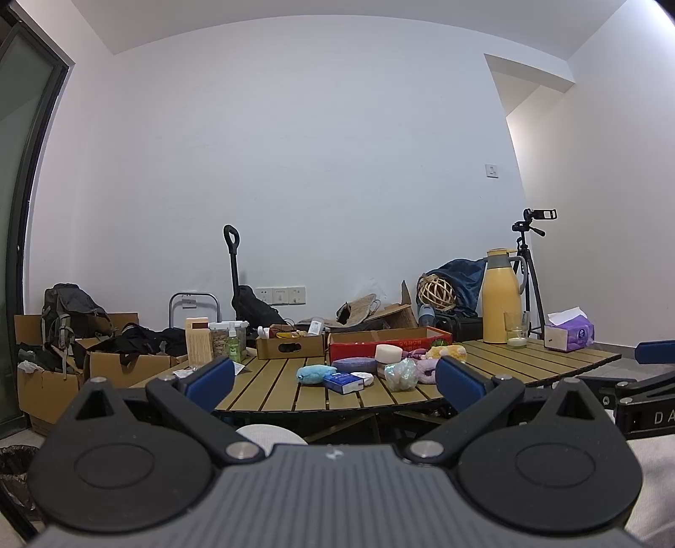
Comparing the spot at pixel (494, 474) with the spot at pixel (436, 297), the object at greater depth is the spot at pixel (436, 297).
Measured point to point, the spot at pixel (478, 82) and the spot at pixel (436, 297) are 1.63 m apart.
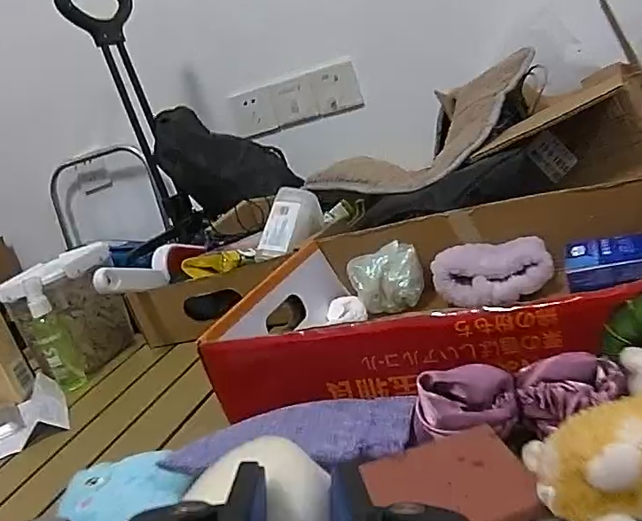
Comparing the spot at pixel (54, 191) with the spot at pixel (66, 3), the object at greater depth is the spot at pixel (54, 191).
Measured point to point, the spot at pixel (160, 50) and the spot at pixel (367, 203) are 0.73 m apart.
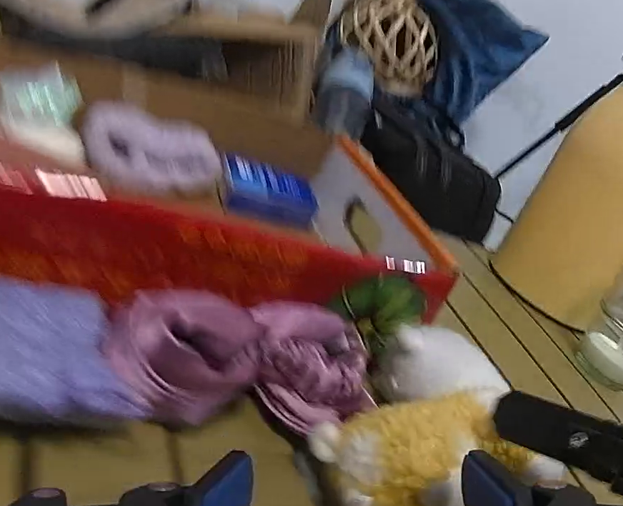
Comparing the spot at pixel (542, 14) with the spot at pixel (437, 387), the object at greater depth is the spot at pixel (542, 14).
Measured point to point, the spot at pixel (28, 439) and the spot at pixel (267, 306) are 0.12 m apart.
